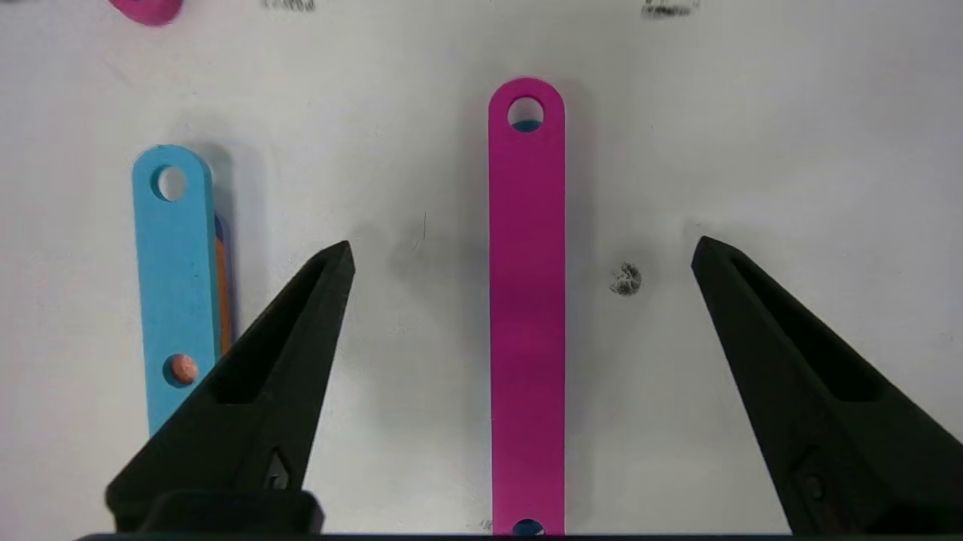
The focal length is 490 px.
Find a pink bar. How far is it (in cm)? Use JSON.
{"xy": [527, 300], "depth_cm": 12.3}
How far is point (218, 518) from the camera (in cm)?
6.2
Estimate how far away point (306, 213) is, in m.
0.14
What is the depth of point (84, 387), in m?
0.14
